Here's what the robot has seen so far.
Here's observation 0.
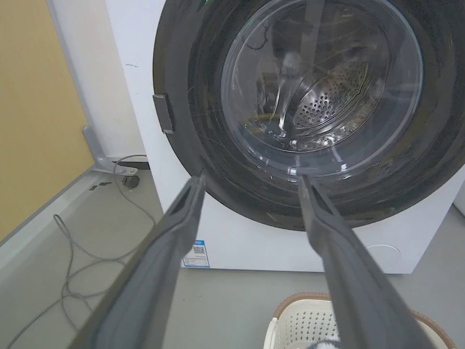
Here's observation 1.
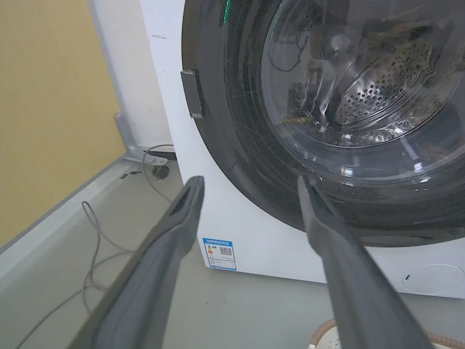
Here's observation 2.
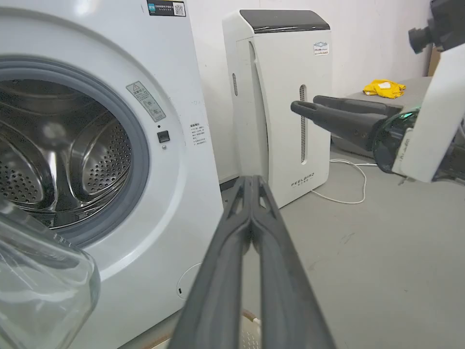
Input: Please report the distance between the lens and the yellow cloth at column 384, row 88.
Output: 126.6cm
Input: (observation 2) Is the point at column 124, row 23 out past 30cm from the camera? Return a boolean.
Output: True
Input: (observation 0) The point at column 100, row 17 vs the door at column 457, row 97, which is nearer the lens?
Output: The door at column 457, row 97
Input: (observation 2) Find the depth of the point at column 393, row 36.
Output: 152.0cm
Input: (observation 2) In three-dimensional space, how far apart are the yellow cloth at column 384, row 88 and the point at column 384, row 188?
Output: 63.9cm
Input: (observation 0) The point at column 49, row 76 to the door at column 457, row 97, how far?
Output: 112.9cm
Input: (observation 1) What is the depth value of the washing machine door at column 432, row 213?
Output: 30.2cm
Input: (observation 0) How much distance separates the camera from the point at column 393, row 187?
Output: 37.3cm
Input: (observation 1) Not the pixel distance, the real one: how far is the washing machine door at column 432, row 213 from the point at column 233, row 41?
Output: 35.3cm
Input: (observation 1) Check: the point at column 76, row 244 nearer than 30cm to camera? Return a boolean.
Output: False
